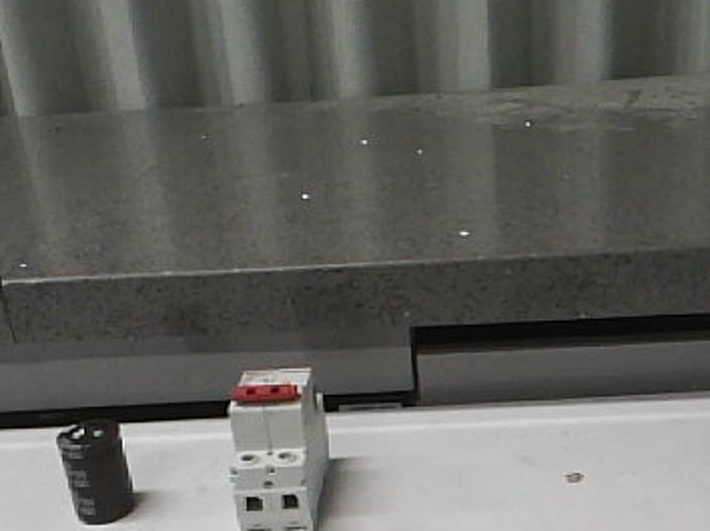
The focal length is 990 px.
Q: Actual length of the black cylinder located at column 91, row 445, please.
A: Approx. 5.2 cm
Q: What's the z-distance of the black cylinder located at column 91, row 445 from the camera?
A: Approx. 48.8 cm
